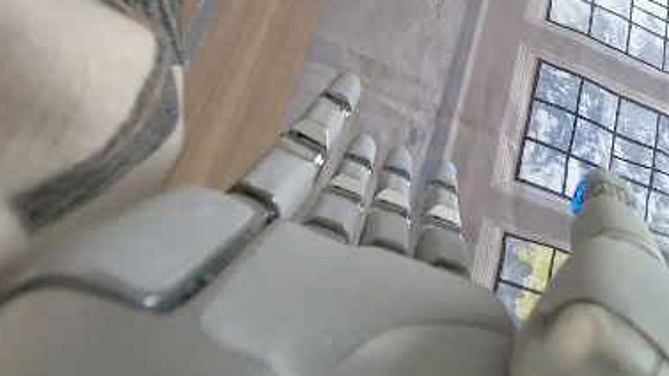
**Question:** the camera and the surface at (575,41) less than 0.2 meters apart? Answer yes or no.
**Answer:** no

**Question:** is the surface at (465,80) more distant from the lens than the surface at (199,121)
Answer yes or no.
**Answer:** yes

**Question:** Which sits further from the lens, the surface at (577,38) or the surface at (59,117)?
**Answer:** the surface at (577,38)

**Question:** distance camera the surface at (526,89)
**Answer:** 0.487 meters

